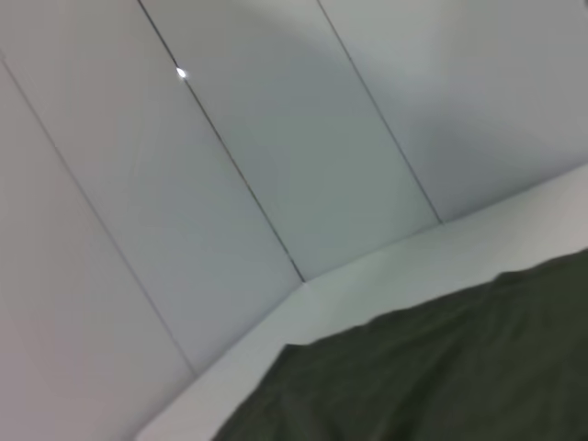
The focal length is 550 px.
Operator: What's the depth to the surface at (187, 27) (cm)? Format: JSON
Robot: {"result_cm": 133}
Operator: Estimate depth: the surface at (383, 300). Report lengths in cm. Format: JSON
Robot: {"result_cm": 87}
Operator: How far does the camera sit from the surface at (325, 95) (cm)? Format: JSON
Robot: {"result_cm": 120}
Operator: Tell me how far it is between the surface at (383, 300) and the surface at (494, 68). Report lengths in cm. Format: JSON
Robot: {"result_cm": 47}
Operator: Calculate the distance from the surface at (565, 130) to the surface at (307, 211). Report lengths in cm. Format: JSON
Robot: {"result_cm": 58}
